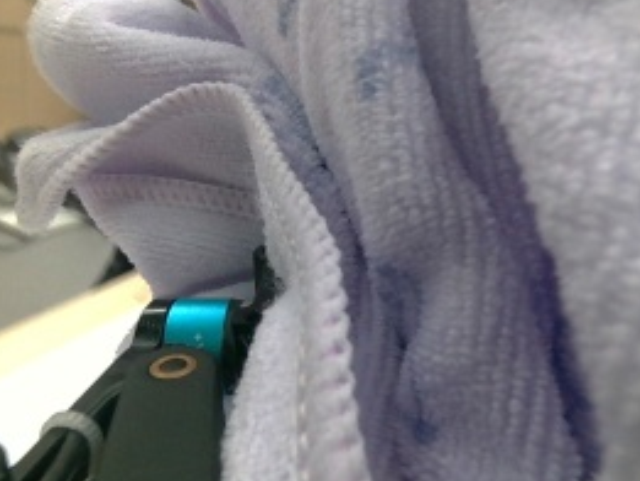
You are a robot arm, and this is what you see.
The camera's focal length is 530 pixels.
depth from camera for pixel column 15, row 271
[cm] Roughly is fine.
179 cm.
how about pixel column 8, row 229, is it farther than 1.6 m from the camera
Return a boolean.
True
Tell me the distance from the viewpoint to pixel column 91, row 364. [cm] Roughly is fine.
It's roughly 42 cm from the lens.
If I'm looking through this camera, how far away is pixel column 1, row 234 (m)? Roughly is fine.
The depth is 2.02 m.
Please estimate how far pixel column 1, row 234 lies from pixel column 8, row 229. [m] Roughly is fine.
About 0.03 m, straight-line.
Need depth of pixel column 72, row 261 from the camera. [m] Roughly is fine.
Estimated at 1.91 m.
